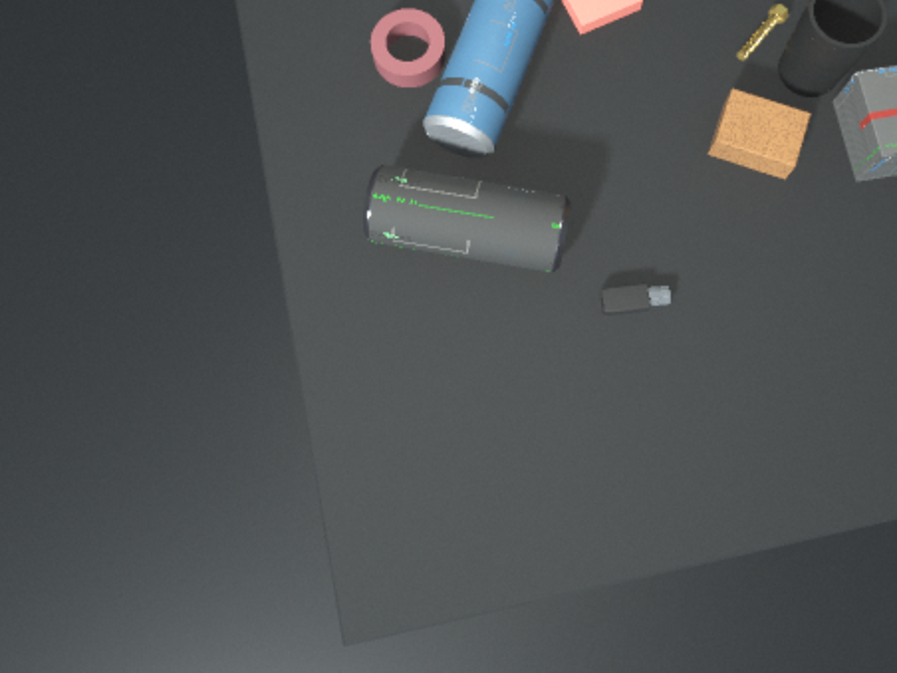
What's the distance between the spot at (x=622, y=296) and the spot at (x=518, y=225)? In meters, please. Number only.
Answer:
0.09
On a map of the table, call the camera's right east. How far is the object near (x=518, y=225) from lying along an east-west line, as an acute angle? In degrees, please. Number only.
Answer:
11
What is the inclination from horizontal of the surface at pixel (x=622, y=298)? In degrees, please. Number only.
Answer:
1
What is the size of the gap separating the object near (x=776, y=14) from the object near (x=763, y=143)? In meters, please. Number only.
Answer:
0.04
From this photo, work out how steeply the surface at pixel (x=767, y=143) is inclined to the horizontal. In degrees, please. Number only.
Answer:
1
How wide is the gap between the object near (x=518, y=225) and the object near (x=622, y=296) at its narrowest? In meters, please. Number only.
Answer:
0.03
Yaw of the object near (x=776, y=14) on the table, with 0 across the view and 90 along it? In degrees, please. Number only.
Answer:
49
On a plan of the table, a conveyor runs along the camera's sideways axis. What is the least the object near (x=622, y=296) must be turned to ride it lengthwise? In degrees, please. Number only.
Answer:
6
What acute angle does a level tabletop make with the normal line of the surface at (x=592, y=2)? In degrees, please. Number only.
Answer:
90
